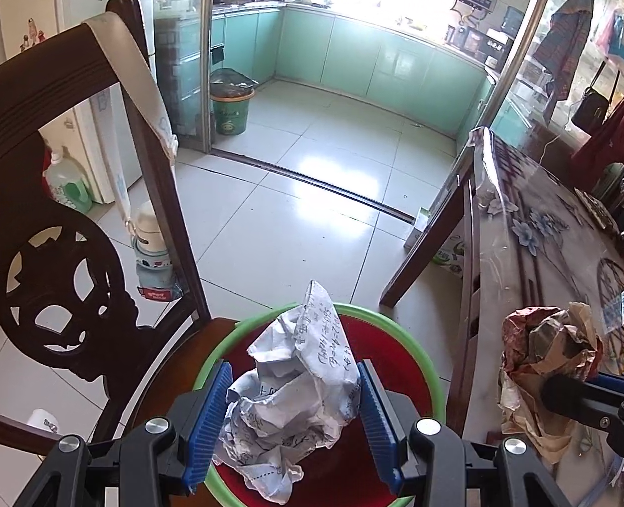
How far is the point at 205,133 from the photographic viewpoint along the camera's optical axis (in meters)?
1.528

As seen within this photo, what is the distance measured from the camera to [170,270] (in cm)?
45.4

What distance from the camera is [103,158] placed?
0.312m

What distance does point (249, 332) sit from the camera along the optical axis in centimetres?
30.2

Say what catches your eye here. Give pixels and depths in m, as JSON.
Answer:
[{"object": "chair", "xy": [43, 236], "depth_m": 0.211}, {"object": "bin", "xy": [418, 370], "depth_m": 0.289}]

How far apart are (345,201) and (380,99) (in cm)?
145.3

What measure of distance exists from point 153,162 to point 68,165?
3.921 ft

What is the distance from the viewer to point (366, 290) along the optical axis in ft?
3.867

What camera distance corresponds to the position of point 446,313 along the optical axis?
46.46 inches

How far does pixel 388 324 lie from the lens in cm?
31.5

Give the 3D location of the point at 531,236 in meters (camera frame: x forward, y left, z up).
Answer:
(0.373, -0.325, 0.036)

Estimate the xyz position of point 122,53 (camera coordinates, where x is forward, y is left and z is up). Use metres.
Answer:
(0.214, 0.179, 0.208)

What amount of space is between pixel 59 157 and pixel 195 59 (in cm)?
78.5

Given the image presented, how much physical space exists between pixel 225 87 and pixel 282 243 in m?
1.033

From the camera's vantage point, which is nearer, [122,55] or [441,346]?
[122,55]

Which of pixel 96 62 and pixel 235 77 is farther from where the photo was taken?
pixel 235 77

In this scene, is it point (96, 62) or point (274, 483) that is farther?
point (96, 62)

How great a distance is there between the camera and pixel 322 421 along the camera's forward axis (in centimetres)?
9.4
